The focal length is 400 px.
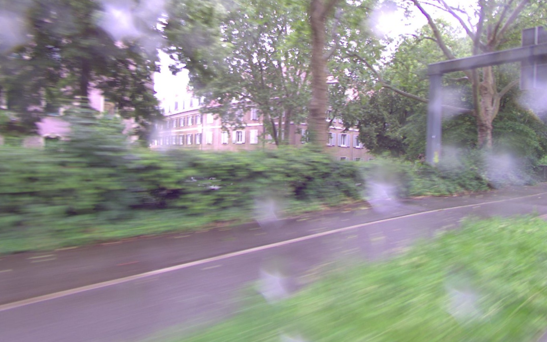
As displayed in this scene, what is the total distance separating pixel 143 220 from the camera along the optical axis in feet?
20.9

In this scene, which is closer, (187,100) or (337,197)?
(337,197)

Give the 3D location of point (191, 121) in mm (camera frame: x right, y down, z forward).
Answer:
(-13133, -7637, 63225)

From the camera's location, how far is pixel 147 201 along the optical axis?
289 inches

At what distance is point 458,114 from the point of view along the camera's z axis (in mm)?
20844

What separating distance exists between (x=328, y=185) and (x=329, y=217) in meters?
1.71

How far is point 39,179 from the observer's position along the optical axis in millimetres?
5583

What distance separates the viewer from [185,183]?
687 centimetres

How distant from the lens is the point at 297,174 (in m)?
8.94

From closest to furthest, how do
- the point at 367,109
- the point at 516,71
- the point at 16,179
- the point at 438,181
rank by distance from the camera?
the point at 16,179, the point at 438,181, the point at 516,71, the point at 367,109

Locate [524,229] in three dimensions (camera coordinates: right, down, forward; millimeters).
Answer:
(3883, 872, 6271)

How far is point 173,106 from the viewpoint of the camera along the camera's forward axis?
72.9m

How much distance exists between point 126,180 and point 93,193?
0.58m

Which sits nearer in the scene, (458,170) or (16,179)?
(16,179)

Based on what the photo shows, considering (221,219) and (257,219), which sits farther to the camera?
(257,219)

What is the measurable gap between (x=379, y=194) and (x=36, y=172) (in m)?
8.31

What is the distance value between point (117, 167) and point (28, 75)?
12.8 metres

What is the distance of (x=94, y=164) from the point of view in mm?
5918

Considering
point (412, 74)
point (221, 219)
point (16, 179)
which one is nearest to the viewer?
point (16, 179)

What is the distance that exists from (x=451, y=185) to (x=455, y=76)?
28.1 ft

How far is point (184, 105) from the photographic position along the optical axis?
6856cm

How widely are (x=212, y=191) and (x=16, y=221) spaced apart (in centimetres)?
318

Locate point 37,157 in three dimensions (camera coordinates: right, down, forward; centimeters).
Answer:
(-323, -18, 533)
